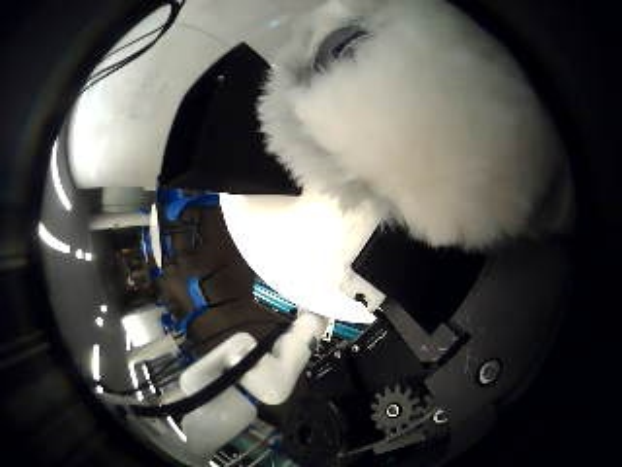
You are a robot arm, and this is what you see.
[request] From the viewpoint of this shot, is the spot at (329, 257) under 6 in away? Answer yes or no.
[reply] No.
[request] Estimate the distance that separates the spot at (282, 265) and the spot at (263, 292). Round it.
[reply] 9 in.
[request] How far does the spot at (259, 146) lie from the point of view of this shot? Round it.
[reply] 9 in.
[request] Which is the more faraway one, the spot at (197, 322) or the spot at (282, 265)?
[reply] The spot at (197, 322).
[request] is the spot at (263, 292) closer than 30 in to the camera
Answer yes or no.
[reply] Yes.
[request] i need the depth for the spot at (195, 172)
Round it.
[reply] 6 in.
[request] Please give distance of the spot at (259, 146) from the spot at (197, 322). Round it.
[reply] 179 in.
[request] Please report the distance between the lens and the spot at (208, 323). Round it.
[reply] 95 in.
